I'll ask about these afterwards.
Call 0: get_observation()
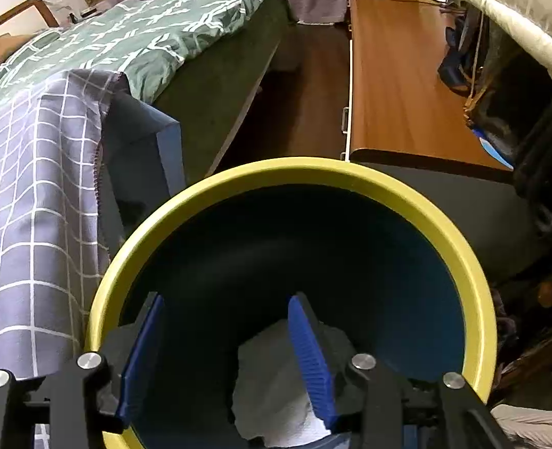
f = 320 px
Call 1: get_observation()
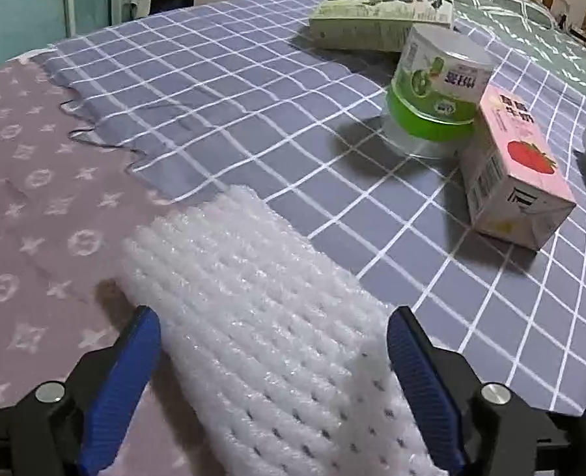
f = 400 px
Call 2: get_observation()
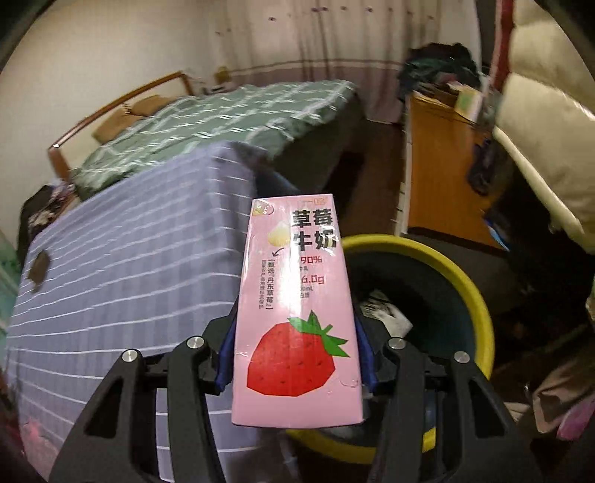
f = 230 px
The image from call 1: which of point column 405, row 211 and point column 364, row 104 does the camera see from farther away Point column 364, row 104 lies farther out.
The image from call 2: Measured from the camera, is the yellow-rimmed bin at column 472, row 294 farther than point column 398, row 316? no
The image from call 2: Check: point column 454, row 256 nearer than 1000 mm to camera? yes
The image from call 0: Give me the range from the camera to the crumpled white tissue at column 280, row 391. Somewhere near 328 mm.
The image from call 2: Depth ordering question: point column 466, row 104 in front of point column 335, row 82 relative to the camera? yes
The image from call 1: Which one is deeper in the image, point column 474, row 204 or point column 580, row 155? It's point column 580, row 155.
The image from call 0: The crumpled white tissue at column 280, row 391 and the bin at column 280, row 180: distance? I get 245 mm.
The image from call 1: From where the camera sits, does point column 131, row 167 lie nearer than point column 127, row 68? yes
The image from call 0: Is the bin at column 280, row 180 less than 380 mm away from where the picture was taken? yes
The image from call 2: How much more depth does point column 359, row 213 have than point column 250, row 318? Point column 359, row 213 sits 1284 mm further back.
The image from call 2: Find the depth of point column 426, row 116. Roughly 893 mm from the viewpoint.
